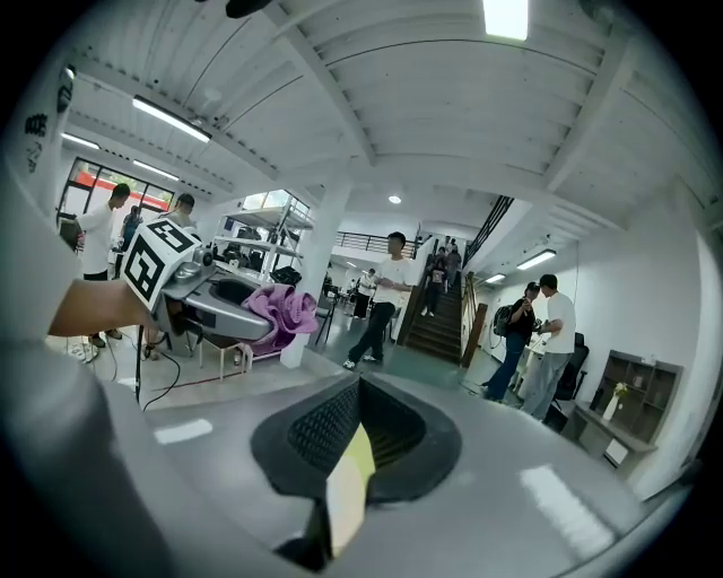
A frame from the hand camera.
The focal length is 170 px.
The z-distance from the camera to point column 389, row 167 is 178 centimetres.
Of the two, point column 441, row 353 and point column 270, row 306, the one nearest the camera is point column 270, row 306.
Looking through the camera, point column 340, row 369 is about 190 centimetres away.
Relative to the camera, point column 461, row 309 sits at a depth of 421 centimetres.
